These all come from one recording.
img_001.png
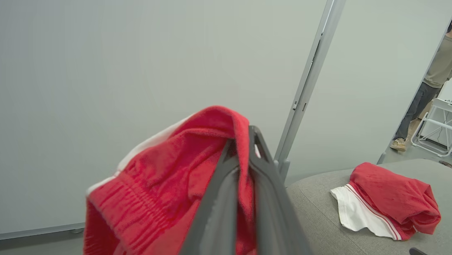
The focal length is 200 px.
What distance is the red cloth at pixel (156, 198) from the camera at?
approximately 9.9 centimetres
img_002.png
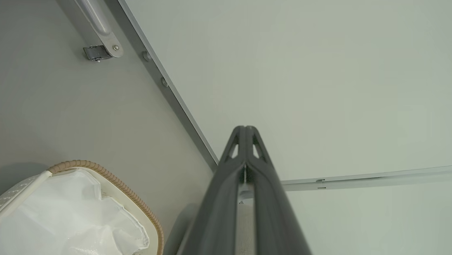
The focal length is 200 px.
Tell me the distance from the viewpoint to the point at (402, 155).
approximately 65.1 centimetres
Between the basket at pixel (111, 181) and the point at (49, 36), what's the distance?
approximately 35.9 centimetres
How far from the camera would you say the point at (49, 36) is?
approximately 44.9 centimetres
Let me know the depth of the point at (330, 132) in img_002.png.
approximately 66.1 centimetres
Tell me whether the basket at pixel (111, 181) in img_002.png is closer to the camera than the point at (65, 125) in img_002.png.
yep
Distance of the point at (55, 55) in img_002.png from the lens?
approximately 45.7 centimetres
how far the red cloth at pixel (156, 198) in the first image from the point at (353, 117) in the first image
approximately 110.2 centimetres
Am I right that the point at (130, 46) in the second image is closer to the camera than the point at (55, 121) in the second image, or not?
nope
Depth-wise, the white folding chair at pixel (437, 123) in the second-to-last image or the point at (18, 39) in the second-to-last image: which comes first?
the point at (18, 39) in the second-to-last image
